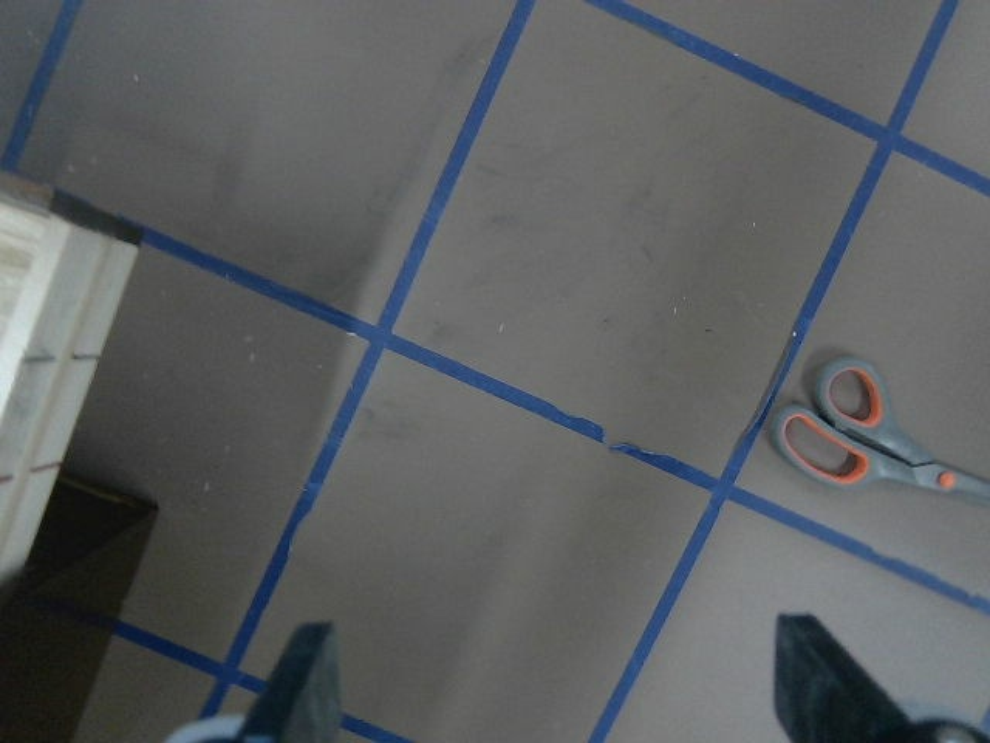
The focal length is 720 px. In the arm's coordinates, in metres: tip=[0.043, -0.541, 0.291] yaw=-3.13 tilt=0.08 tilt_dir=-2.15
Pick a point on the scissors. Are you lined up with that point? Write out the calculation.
Scissors: at (882, 452)
Where the gripper would land: (501, 448)
Error right in the image ≈ 0.241 m
Error up in the image ≈ -0.008 m
Image right, in the arm's axes = (cos(yaw), sin(yaw)) = (cos(-3.13), sin(-3.13)) = (-1.000, -0.012)
Image up, in the arm's axes = (-sin(yaw), cos(yaw)) = (0.012, -1.000)
Move = error right · image right + error up · image up = 0.241 · (-1.000, -0.012) + (-0.008) · (0.012, -1.000) = (-0.241, 0.005) m
Target = tip + move = (0.043, -0.541) + (-0.241, 0.005) = (-0.198, -0.536) m
Length of the move = √((-0.241)² + 0.005²) = 0.241 m
Lined up (within 0.02 m)? 0.241 ≥ 0.02, so no
